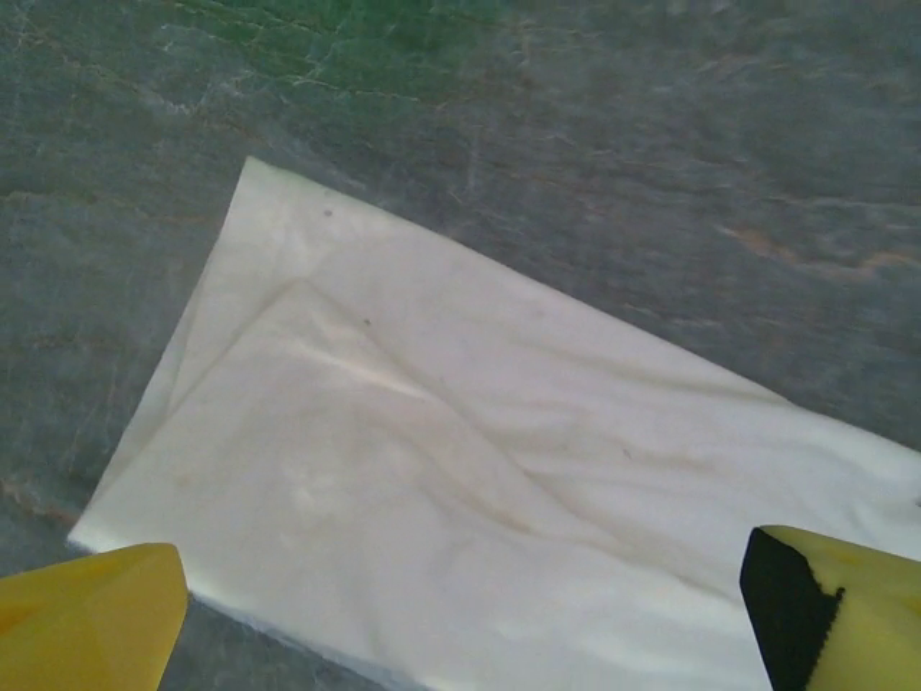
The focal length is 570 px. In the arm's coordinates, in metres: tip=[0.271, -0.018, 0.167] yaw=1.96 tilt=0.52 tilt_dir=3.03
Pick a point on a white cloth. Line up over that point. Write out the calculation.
White cloth: at (407, 459)
Where the gripper would land: (367, 426)
Gap right in the image: about 0.017 m
Gap up in the image: about -0.016 m
Image right, in the arm's axes = (cos(yaw), sin(yaw)) = (cos(1.96), sin(1.96)) = (-0.379, 0.925)
Image up, in the arm's axes = (-sin(yaw), cos(yaw)) = (-0.925, -0.379)
Move = gap right * image right + gap up * image up = 0.017 * (-0.379, 0.925) + (-0.016) * (-0.925, -0.379) = (0.008, 0.022) m
New position = tip + move = (0.271, -0.018) + (0.008, 0.022) = (0.279, 0.004) m
Distance to move = sqrt(0.008^2 + 0.022^2) = 0.023 m
Lined up before the move (within 0.02 m)? 0.023 >= 0.02, so no
